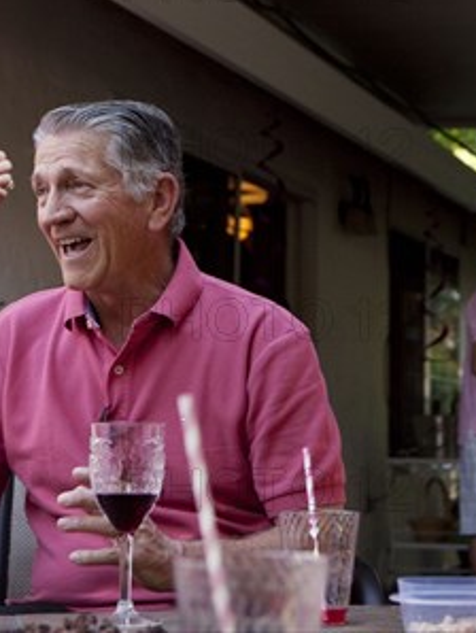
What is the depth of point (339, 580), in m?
1.629
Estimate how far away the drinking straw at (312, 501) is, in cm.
161.9
